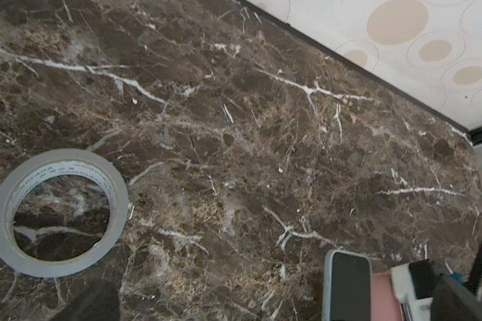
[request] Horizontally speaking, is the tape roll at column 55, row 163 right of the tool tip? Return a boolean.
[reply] false
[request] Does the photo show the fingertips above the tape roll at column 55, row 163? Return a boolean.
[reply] false
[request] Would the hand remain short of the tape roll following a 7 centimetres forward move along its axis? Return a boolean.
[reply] true
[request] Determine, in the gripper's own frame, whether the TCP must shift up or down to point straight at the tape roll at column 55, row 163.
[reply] down
